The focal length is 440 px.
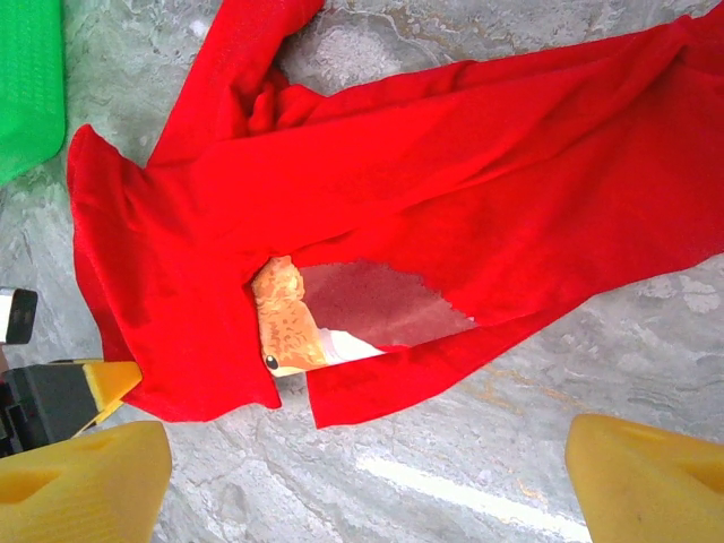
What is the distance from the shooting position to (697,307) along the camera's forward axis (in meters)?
0.182

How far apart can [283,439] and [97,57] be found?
0.435 m

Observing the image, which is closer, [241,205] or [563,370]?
[563,370]

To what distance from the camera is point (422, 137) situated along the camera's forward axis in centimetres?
22.2

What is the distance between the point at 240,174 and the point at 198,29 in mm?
179

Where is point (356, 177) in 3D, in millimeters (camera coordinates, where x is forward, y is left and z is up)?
(242, 4, 52)

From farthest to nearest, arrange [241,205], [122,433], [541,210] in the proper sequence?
[241,205] → [541,210] → [122,433]

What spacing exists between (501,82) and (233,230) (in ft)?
0.582

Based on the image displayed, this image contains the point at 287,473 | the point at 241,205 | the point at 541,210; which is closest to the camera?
the point at 541,210

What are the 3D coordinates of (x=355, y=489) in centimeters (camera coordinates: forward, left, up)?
(27.1, 0.5, -13.4)

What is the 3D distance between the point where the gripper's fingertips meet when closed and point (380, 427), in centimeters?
17.9

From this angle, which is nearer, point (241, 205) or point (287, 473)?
point (241, 205)

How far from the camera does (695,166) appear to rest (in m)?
0.179

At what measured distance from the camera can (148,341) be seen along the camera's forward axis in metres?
0.326

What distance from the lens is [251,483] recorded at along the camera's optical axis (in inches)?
12.60

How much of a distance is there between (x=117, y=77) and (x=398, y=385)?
415 millimetres

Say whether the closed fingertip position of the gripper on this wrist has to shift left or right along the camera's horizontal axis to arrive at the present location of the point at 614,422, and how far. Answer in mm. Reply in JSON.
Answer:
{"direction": "right", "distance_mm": 47}

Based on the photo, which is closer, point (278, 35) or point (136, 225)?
point (278, 35)

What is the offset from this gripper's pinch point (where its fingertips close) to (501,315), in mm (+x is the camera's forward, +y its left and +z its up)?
(113, -63, 15)

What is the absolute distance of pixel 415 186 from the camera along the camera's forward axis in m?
0.224

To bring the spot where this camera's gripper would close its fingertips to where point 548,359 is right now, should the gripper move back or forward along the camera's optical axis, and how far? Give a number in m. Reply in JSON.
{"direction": "forward", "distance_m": 0.120}

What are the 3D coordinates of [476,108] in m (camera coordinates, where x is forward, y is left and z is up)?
(0.206, -0.053, 0.077)

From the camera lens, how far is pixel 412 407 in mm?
252

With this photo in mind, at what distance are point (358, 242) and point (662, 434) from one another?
18.5 centimetres

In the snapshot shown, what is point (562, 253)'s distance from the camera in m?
0.201

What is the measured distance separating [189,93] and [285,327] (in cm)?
22.3

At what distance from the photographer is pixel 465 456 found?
234 mm
